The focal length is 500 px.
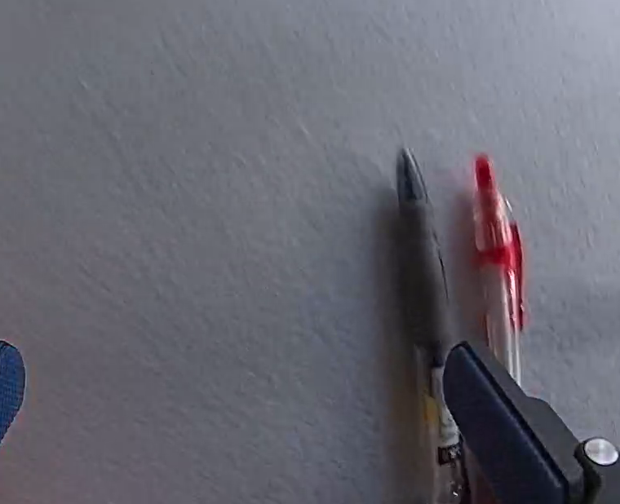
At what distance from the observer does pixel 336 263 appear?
0.533 feet

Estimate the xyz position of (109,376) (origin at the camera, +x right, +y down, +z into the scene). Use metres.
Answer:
(-0.060, 0.040, 0.143)

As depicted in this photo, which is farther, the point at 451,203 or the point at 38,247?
the point at 451,203

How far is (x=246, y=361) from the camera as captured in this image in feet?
0.503

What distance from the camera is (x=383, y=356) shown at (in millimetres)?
163

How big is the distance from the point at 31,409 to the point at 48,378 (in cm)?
1.3

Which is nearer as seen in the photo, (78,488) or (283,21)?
(78,488)

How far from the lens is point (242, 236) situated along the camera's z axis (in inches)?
6.17

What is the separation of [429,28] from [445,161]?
5.5 centimetres

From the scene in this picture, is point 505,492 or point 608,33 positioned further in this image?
point 608,33

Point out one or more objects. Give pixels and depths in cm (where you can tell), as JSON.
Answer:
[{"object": "red-and-clear pen", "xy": [497, 265]}, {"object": "grey-and-black pen", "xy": [426, 323], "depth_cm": 16.4}, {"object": "grey felt tabletop", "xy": [163, 13], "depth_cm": 15.8}]

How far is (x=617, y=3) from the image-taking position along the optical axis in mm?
215

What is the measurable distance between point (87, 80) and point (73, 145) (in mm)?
24

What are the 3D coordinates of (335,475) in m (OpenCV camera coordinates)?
(0.010, 0.074, 0.156)

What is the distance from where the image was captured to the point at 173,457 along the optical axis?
0.476ft

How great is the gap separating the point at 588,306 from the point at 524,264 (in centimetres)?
3.9

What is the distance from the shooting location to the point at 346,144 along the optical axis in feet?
0.550

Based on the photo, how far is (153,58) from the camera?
0.511 ft
